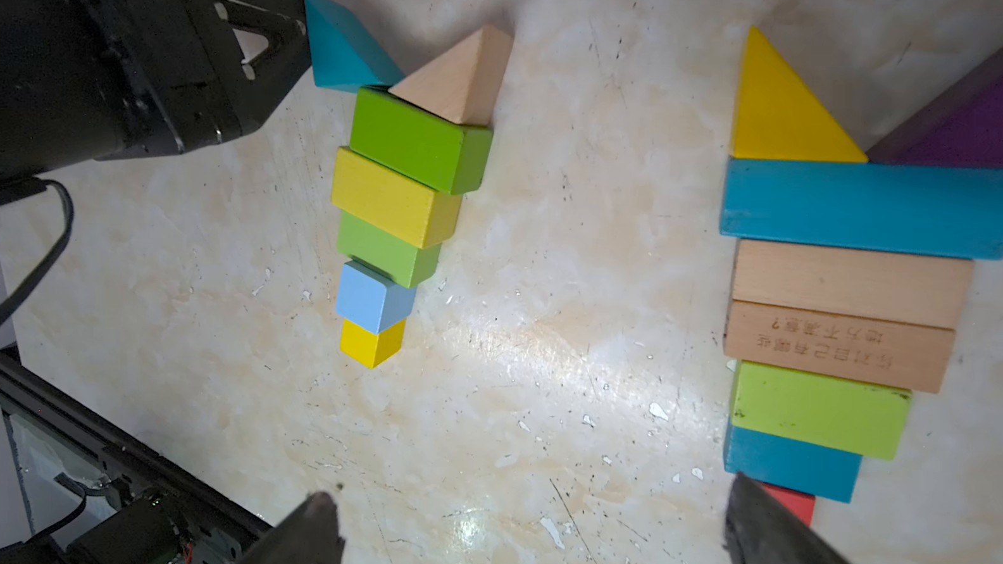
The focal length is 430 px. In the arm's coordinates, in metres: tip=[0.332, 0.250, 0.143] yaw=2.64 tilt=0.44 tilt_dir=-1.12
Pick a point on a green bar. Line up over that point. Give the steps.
Green bar: at (431, 150)
Spot straight below the gripper: (630, 326)
Error right in the image ≈ -0.090 m
Error up in the image ≈ 0.079 m
Image right, in the arm's axes = (cos(yaw), sin(yaw)) = (cos(2.64), sin(2.64)) = (-0.877, 0.481)
Image up, in the arm's axes = (-sin(yaw), cos(yaw)) = (-0.481, -0.877)
Move = error right * image right + error up * image up = -0.090 * (-0.877, 0.481) + 0.079 * (-0.481, -0.877) = (0.041, -0.113) m
Goal = tip + move = (0.332, 0.250) + (0.041, -0.113) = (0.373, 0.137) m
Length of the move = sqrt(0.041^2 + (-0.113)^2) = 0.120 m
Lined up before the move (within 0.02 m)? 0.120 >= 0.02, so no
